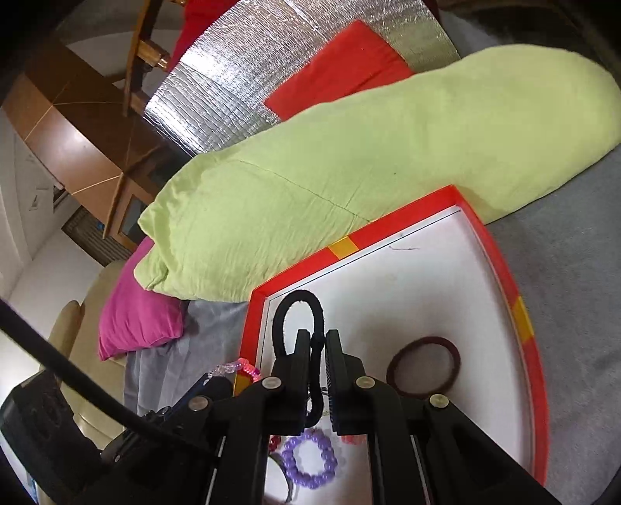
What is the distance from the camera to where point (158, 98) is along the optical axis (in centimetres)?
55.1

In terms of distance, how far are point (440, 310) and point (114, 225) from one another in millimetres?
1164

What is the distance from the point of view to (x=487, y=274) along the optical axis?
14.0 centimetres

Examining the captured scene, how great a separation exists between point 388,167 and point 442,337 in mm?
144

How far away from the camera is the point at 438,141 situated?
6.16 inches

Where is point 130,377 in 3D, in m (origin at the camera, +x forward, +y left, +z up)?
(0.507, 0.552, -0.308)

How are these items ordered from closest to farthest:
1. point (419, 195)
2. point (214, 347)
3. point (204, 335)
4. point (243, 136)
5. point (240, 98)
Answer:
point (419, 195) < point (214, 347) < point (204, 335) < point (240, 98) < point (243, 136)

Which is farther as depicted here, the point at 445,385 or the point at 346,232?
the point at 346,232

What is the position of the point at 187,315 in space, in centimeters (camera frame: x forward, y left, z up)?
(48.1, 28.7, -9.4)

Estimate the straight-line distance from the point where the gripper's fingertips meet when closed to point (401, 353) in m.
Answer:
0.069

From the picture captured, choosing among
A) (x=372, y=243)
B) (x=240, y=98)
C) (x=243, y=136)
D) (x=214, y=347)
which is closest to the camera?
(x=372, y=243)

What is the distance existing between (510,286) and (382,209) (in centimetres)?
13.2

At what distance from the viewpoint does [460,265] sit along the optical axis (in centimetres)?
16.0

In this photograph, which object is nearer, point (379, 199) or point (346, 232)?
point (379, 199)

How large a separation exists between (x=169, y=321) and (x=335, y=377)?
0.468m

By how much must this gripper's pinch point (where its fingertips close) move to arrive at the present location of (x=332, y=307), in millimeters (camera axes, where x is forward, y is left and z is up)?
(104, -16, 4)

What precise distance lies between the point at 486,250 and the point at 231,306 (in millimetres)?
401

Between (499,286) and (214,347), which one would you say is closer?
(499,286)

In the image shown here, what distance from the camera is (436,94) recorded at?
0.494ft

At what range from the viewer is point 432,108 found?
15.2 cm

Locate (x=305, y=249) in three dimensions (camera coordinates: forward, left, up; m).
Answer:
(0.253, 0.010, 0.026)

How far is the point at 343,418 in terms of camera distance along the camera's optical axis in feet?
0.227

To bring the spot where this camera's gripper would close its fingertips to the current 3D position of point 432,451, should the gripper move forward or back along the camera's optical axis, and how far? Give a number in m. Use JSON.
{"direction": "back", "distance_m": 0.078}

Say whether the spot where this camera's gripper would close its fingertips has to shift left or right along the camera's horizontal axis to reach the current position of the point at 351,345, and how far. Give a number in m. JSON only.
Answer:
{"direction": "right", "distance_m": 0.030}

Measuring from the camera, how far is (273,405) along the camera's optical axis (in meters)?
0.074

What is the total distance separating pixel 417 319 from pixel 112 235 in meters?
1.207

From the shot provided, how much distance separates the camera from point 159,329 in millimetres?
430
